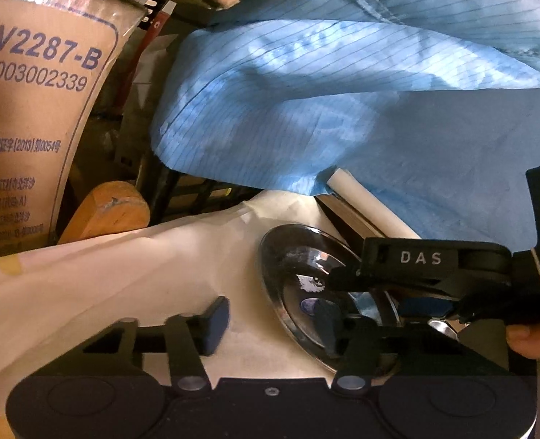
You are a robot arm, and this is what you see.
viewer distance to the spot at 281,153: 19.9 cm.
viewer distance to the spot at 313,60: 11.7 cm.
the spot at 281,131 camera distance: 18.3 cm.
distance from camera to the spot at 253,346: 14.6 cm.
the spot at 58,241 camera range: 11.7 cm.
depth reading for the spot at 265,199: 25.7 cm.
